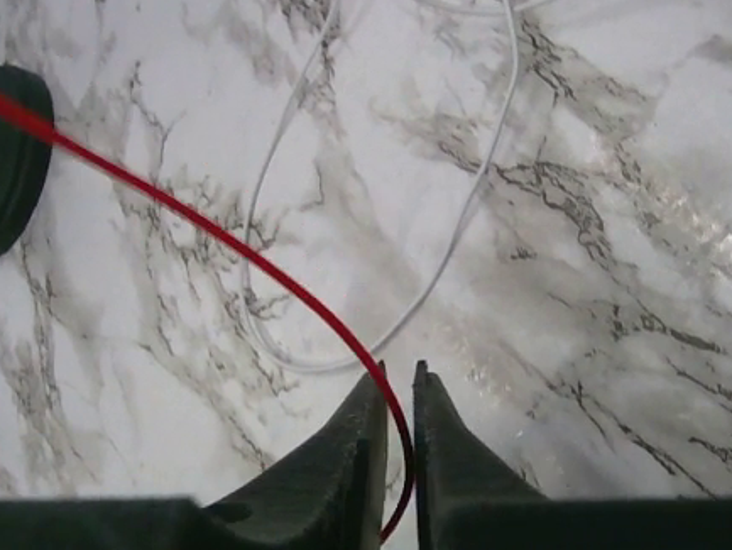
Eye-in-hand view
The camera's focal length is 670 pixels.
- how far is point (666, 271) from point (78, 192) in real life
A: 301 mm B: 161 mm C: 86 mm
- A
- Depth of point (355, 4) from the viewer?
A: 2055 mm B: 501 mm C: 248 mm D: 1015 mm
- C
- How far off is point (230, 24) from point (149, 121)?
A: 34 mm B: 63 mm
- B
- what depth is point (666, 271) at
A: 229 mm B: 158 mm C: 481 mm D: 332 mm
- B
